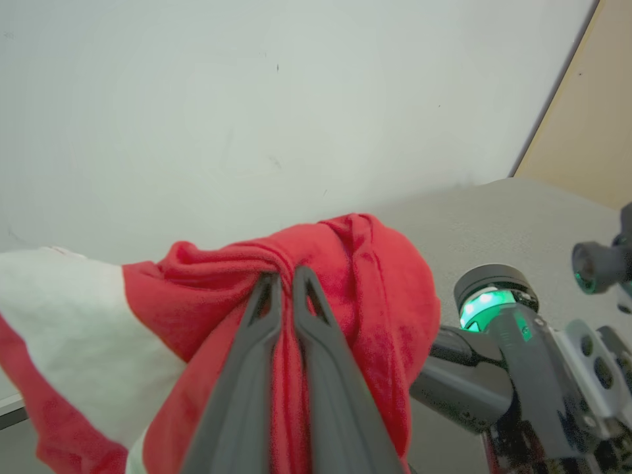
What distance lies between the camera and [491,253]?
674 mm

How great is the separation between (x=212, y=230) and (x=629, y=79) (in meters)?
1.39

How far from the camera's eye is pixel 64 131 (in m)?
0.37

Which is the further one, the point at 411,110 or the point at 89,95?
the point at 411,110

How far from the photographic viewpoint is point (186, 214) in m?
0.54

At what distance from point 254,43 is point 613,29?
4.185 feet

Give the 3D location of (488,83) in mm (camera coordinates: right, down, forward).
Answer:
(524, -468, 1039)

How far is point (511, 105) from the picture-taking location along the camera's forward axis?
121.6cm

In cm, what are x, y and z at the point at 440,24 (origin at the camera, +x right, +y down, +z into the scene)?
(28.0, -48.1, 76.1)

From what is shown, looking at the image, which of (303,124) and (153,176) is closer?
(153,176)

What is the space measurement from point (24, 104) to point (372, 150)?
0.68 metres

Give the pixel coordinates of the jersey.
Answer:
(358, 282)

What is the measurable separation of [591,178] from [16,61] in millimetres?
1599

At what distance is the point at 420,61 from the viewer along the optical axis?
774 mm

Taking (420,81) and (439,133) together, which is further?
(439,133)

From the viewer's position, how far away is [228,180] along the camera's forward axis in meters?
0.57

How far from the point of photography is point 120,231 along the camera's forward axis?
474 mm

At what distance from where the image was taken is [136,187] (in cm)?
46.3
